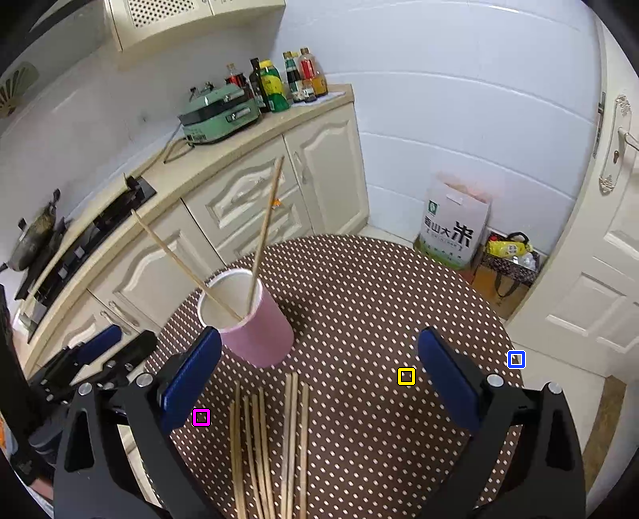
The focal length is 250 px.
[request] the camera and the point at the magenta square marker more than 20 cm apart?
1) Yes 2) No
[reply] 1)
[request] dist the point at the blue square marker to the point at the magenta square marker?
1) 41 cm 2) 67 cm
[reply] 1)
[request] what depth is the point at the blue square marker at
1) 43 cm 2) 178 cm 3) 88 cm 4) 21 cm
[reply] 4)
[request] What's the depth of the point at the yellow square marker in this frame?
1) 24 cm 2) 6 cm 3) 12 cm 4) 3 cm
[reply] 1)
